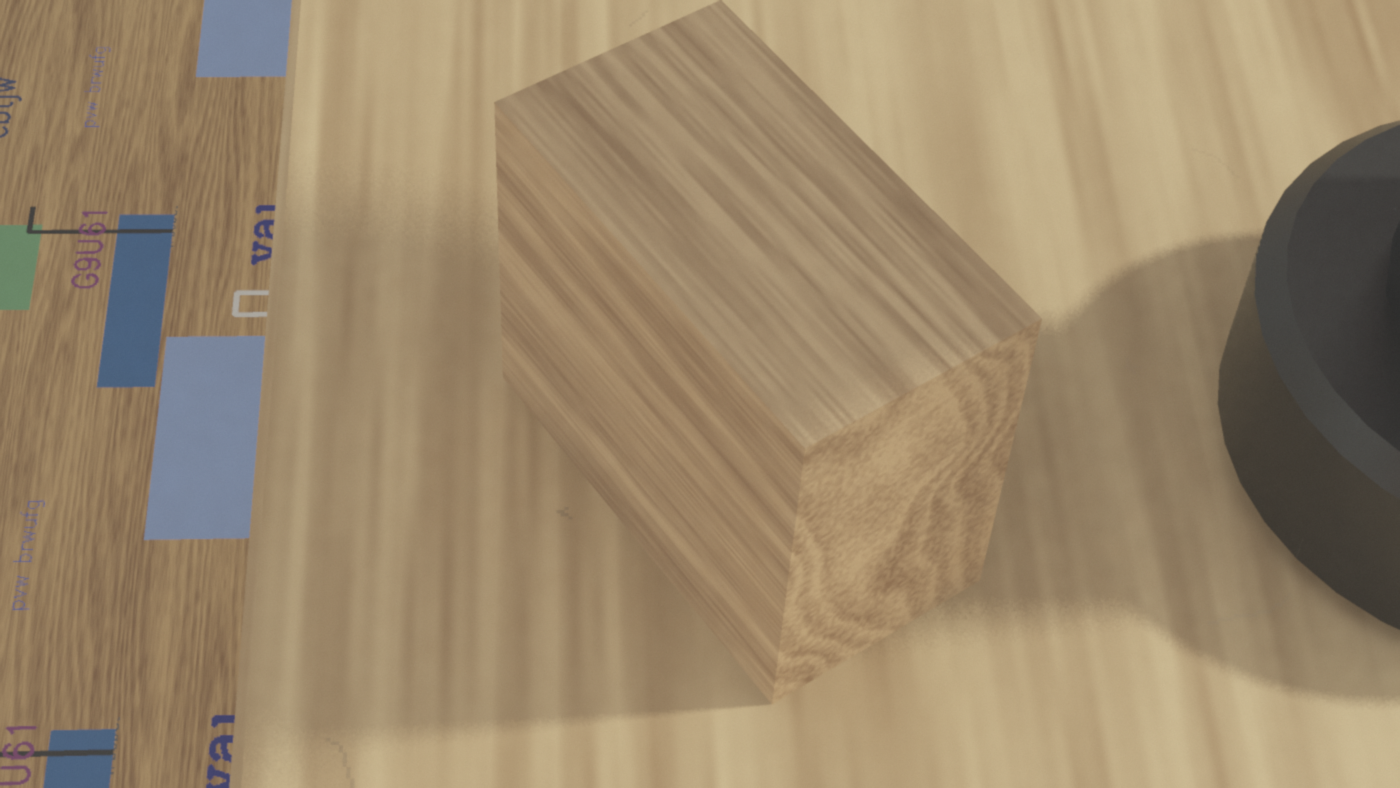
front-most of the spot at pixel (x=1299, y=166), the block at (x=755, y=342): The block at (x=755, y=342)
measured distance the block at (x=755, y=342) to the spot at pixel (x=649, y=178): 3 centimetres
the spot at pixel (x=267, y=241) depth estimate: 122 centimetres
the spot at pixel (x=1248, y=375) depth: 38 centimetres
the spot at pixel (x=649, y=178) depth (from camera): 34 centimetres
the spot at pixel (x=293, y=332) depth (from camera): 40 centimetres
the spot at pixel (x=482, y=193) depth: 42 centimetres
